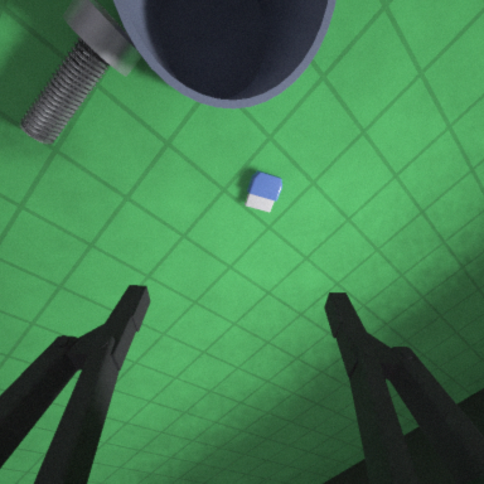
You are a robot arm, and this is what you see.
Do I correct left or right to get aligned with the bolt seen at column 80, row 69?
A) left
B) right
A) left
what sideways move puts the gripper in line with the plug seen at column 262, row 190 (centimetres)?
1.8cm right
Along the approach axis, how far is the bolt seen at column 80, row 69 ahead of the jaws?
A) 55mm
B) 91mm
B) 91mm
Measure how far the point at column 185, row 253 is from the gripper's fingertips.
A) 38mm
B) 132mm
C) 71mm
B) 132mm
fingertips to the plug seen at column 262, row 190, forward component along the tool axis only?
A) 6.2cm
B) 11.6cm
B) 11.6cm
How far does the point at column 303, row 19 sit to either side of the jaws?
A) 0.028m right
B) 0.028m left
A) 0.028m right
